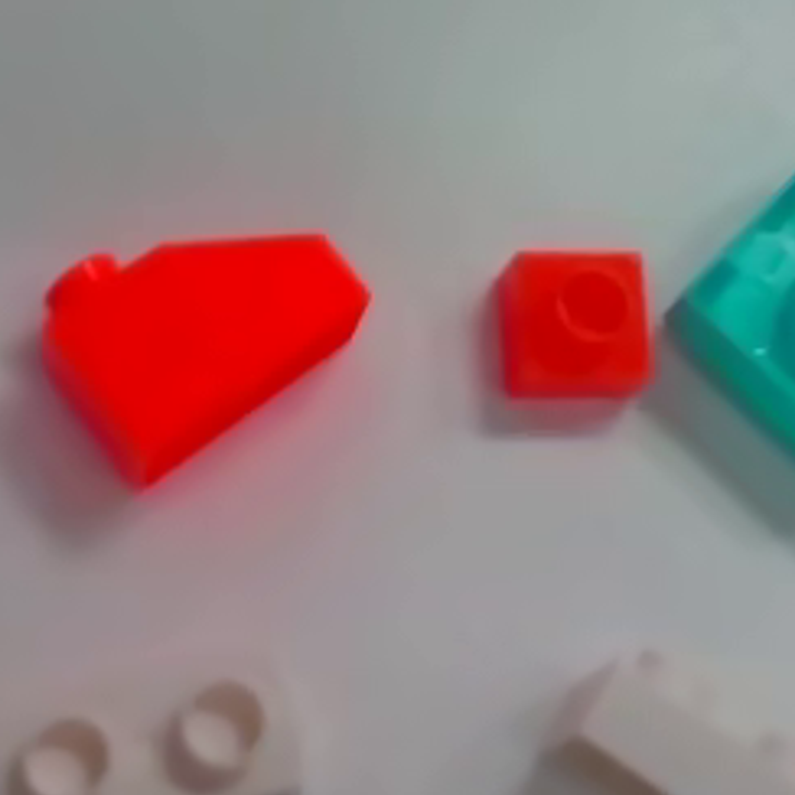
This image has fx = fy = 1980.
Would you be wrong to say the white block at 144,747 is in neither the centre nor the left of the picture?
yes
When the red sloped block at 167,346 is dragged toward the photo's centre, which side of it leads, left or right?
right
